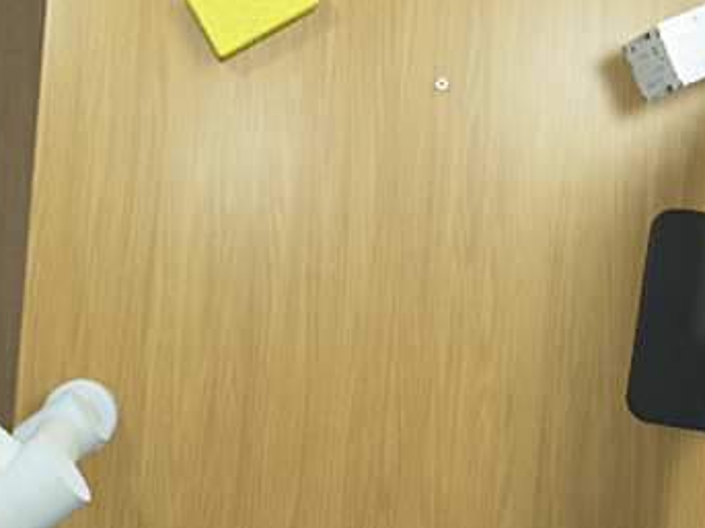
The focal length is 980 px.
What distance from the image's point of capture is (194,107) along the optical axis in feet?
3.206

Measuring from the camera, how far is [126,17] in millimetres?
970

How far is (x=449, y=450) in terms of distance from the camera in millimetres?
1003

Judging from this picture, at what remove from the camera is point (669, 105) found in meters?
1.050

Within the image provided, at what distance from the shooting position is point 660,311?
103.0cm

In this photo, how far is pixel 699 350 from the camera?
1035mm

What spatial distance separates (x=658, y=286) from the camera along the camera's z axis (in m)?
1.031

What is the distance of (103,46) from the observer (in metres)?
0.966

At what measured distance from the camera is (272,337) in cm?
98.0
